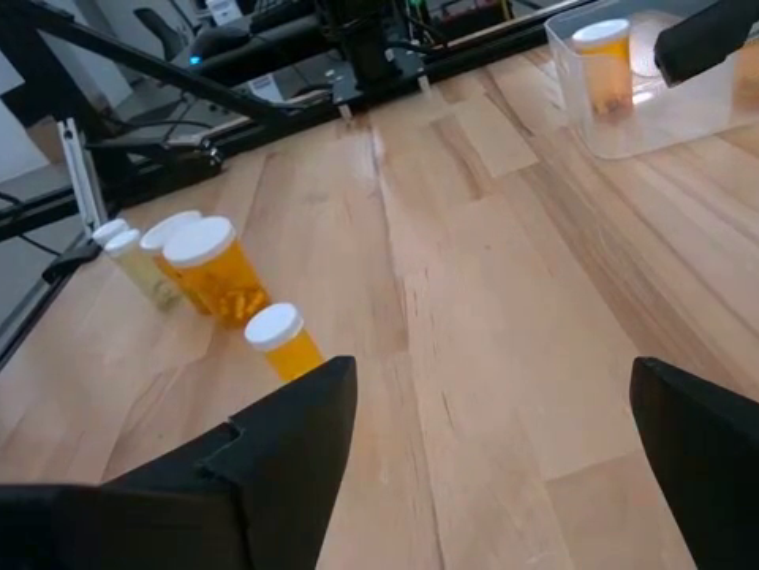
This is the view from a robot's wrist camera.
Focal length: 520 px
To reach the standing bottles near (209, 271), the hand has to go left.
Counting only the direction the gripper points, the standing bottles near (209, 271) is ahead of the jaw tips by 0.217m.
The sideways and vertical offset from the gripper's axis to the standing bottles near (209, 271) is 0.169m to the left and 0.051m down.
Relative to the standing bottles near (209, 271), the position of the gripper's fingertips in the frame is lower.
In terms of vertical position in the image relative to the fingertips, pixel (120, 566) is further down.
